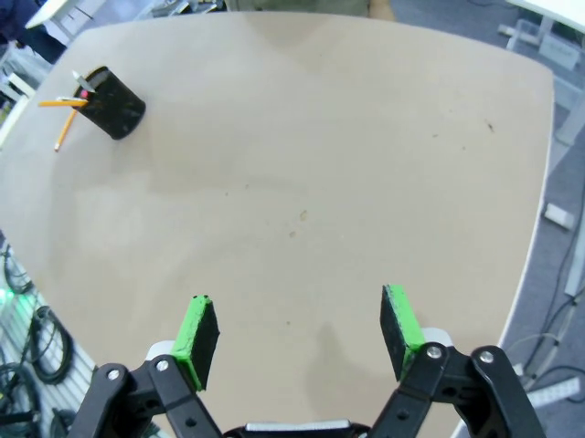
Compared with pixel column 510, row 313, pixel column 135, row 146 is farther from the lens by 209 mm.
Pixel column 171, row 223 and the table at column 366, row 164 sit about 236 mm from each other.
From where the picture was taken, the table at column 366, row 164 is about 334 mm away.
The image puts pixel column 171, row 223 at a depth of 384 mm.
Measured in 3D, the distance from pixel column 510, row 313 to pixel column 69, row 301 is 550 mm.
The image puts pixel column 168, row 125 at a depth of 446 mm.
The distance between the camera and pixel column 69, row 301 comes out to 402 mm.
